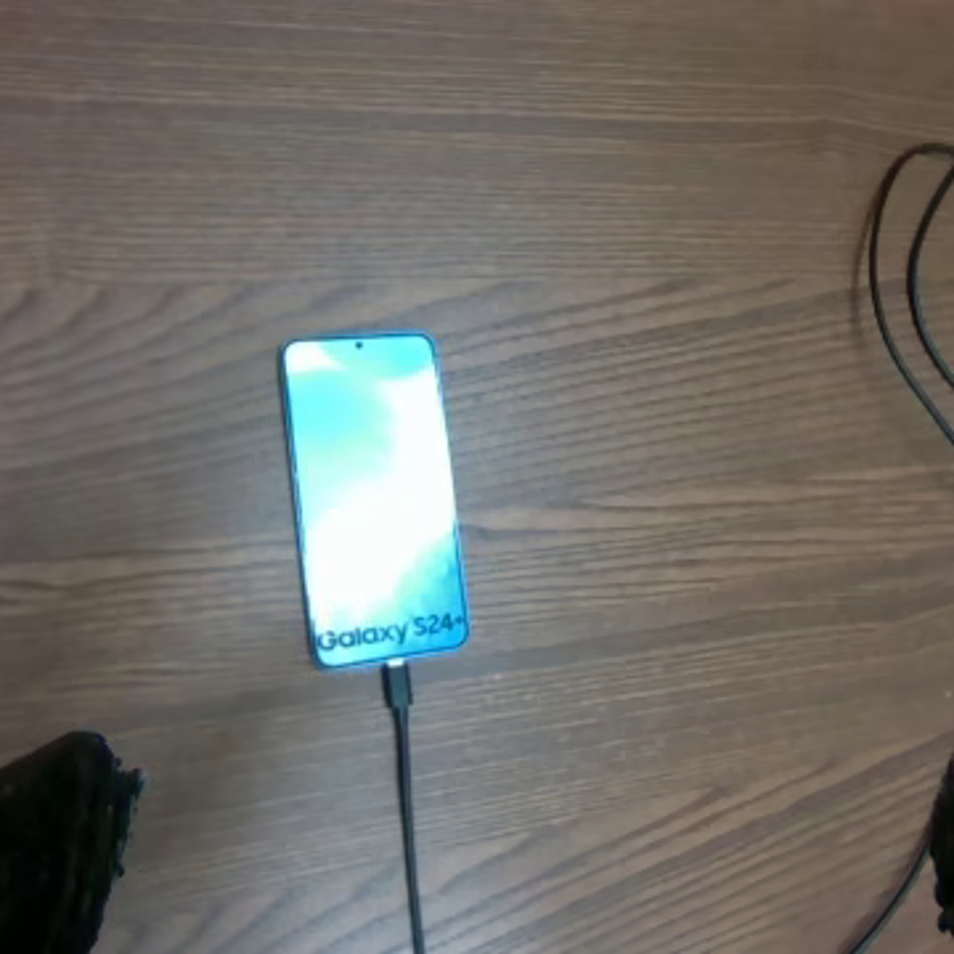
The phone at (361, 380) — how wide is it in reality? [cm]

~7.5 centimeters.

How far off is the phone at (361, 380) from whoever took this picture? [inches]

~16.4 inches.

